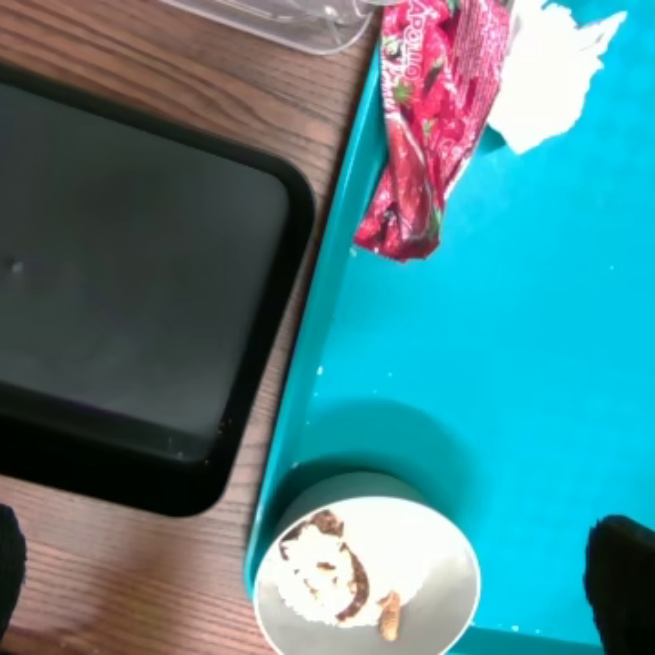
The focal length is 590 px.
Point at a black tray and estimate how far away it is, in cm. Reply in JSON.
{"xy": [11, 251], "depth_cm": 29.5}
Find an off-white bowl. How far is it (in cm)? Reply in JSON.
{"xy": [364, 497], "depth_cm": 30.8}
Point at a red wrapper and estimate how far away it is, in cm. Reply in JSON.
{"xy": [444, 35], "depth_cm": 25.3}
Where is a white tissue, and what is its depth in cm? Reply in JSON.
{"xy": [550, 70], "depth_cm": 25.5}
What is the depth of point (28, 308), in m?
0.304
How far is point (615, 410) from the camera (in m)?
0.344
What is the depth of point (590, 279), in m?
0.319
